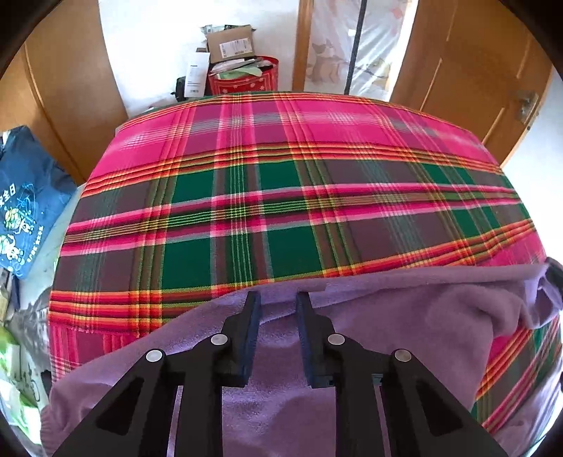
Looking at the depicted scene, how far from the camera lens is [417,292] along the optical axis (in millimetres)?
137

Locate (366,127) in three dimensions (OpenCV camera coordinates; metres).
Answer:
(0.115, -0.153, 0.244)

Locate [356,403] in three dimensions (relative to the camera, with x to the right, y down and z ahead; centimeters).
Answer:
(2.1, 4.5, 4.6)

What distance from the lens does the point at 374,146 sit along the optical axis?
0.22 metres

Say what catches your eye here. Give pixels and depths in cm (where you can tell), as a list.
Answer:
- purple fleece garment (404, 316): 13.0 cm
- cardboard box (230, 44)
- red bin (243, 81): 66.1 cm
- blue bag (24, 204)

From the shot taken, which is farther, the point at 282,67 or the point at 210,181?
the point at 282,67

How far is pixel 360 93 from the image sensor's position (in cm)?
124.8

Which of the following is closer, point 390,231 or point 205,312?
point 205,312

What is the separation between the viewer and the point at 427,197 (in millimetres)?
191

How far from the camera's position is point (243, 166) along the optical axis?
192 millimetres

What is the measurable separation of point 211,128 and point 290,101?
0.404 feet

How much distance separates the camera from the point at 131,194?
6.77 inches

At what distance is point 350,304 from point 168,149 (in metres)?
0.24

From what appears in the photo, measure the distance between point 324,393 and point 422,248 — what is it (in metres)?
0.14

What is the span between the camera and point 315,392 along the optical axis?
0.10 m

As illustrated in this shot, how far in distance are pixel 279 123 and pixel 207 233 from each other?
0.16 metres

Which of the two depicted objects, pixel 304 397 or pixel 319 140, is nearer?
pixel 304 397

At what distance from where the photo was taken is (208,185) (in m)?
0.18
